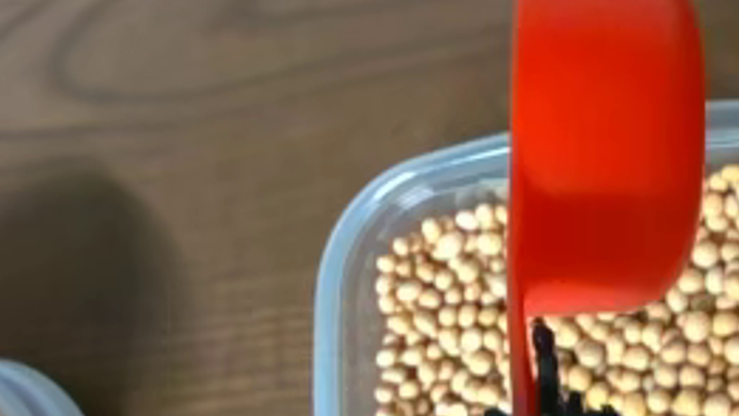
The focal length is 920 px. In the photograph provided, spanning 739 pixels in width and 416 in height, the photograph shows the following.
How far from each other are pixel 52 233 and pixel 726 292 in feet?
1.02

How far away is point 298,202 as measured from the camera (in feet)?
1.21

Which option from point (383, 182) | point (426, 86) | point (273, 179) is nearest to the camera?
point (383, 182)

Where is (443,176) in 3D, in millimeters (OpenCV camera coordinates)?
(21, -9, 257)

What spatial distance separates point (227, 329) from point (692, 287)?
0.659 feet

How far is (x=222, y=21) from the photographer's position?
16.19 inches

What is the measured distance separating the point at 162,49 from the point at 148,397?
15.1cm

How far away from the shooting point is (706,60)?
0.29 meters

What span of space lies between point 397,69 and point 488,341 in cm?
13.8

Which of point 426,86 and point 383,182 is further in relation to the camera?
point 426,86

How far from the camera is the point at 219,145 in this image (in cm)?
39.7

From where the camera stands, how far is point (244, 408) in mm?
363

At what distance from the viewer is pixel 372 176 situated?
0.35 m

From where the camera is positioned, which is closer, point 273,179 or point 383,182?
point 383,182

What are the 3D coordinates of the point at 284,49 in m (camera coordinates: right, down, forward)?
(-0.034, -0.066, 0.390)

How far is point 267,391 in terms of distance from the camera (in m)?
0.36

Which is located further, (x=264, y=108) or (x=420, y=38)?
(x=264, y=108)

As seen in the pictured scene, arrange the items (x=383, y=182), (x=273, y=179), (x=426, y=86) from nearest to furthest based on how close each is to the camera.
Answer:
(x=383, y=182), (x=426, y=86), (x=273, y=179)

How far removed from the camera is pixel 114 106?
1.424ft

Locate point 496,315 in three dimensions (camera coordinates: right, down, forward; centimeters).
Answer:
(3.6, 3.0, 25.8)

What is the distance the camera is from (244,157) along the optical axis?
1.277ft

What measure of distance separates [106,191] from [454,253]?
21.2 cm

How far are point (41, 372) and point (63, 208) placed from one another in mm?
72
